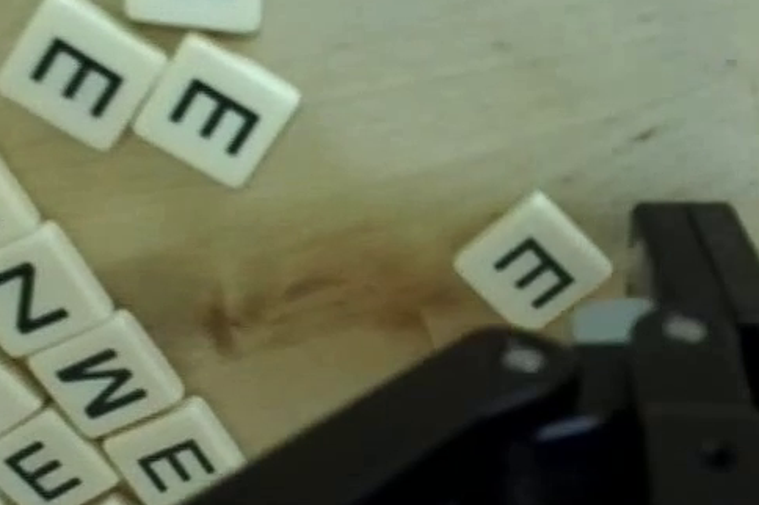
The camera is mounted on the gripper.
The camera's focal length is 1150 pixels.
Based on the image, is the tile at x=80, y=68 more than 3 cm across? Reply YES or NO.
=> NO
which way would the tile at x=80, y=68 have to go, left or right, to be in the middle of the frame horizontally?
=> Right
